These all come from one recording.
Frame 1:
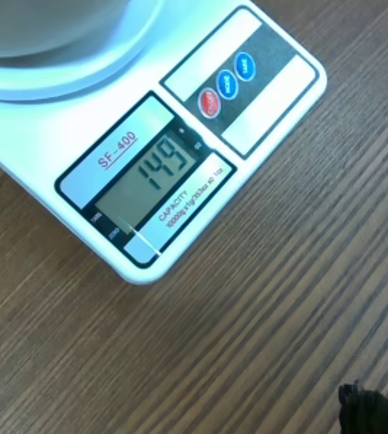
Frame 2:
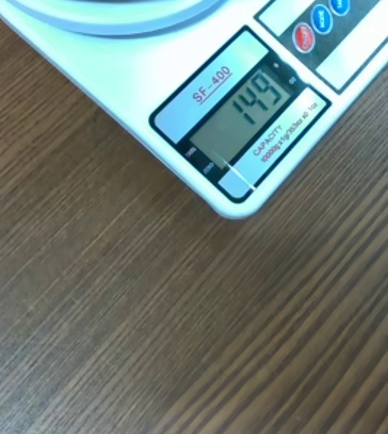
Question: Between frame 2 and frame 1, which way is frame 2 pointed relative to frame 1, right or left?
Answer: left

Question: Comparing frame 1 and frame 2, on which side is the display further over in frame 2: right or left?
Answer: right

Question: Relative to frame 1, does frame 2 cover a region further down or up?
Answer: down

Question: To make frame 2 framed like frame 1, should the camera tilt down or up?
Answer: up

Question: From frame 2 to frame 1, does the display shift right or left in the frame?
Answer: left

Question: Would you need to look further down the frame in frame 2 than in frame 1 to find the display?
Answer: no

